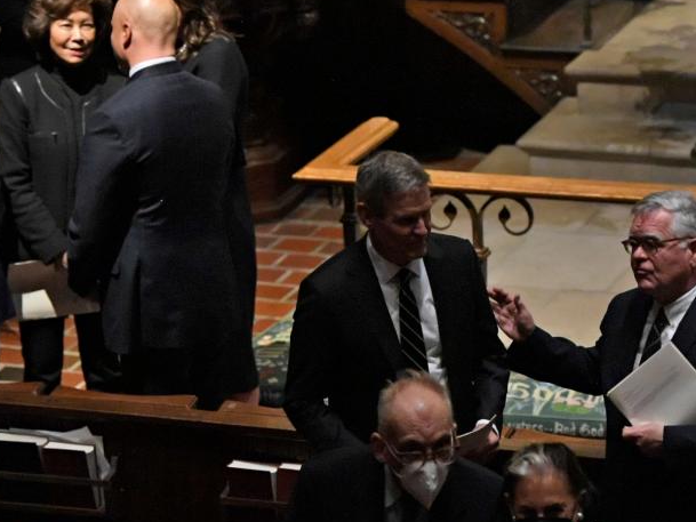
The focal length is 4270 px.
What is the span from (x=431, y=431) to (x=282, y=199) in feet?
32.1

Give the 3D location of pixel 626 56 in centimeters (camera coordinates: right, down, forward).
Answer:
(114, -84, 1744)

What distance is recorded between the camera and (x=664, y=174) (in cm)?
1616

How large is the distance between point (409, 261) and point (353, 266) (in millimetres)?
137

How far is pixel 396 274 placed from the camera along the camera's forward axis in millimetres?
9079

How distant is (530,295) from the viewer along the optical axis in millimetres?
14339

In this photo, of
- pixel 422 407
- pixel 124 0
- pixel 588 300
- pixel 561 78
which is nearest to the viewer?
pixel 422 407

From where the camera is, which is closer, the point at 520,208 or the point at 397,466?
the point at 397,466

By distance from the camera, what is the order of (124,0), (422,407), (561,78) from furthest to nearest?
1. (561,78)
2. (124,0)
3. (422,407)

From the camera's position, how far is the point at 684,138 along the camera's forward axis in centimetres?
1638

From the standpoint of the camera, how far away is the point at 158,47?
1065cm

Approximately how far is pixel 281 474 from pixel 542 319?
3968 mm

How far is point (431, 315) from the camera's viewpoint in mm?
9134

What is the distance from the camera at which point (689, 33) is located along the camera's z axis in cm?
1778

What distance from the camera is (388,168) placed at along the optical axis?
344 inches

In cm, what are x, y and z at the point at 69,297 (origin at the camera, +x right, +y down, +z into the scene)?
(-75, 10, 1142)

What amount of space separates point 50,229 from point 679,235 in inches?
130

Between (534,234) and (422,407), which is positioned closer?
(422,407)

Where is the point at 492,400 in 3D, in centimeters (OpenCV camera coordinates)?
(31, 30, 922)

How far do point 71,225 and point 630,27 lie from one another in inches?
303

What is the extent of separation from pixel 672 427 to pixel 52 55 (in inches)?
131

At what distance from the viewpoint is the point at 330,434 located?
895cm

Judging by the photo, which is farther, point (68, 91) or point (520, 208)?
point (520, 208)
